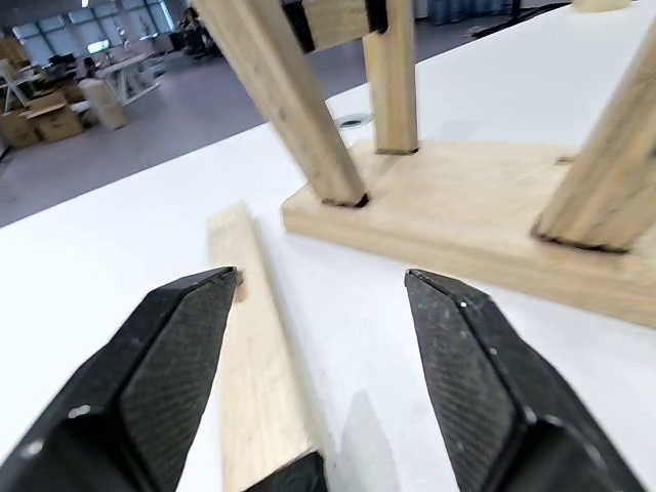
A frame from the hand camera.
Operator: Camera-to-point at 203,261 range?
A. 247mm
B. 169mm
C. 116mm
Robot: A.
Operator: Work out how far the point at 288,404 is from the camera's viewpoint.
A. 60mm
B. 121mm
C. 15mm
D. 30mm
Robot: B.
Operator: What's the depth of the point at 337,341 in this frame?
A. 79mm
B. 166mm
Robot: B.
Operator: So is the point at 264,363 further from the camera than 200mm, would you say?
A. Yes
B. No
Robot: B.
